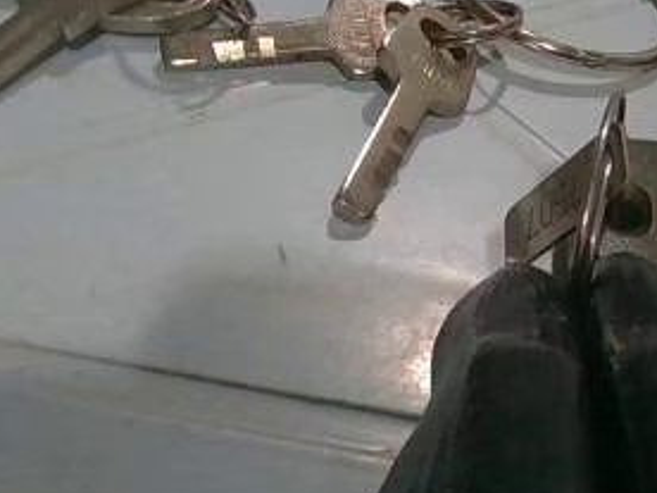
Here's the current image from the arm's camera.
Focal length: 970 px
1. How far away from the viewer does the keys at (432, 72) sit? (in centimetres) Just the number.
14.0
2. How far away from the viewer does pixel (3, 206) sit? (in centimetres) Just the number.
12.3
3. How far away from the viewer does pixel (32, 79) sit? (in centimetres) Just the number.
13.7
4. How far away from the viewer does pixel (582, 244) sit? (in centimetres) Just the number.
11.6
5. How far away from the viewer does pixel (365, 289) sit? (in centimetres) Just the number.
11.7
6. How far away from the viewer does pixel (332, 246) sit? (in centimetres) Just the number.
12.1
